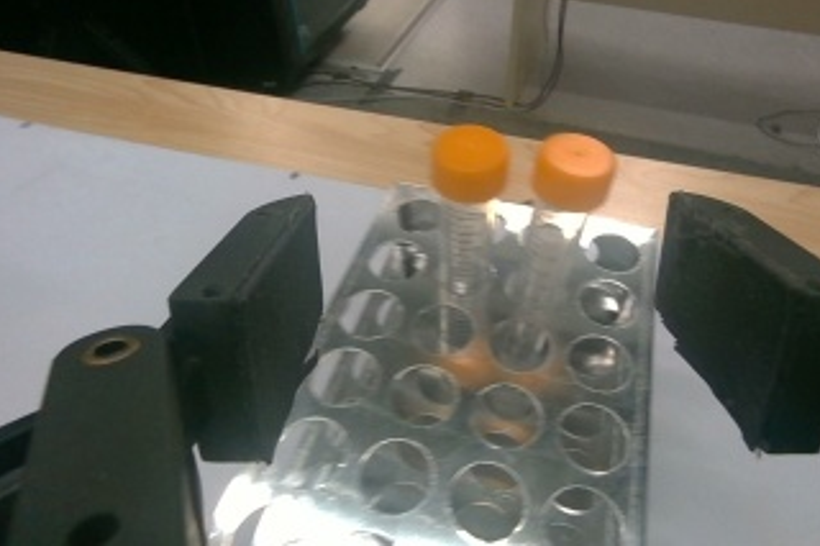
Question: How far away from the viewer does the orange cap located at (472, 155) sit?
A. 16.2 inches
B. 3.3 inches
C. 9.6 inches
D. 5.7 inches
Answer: D. 5.7 inches

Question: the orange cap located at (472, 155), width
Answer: 0.8 inches

